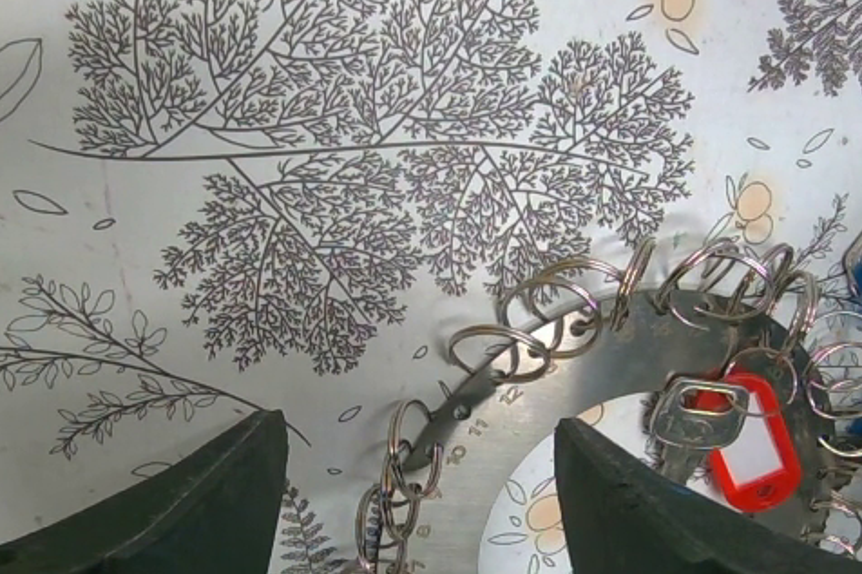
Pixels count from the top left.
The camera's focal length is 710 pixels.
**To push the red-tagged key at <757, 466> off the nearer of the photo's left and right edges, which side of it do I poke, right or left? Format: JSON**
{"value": "left"}

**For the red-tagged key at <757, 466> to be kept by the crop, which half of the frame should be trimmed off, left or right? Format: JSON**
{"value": "left"}

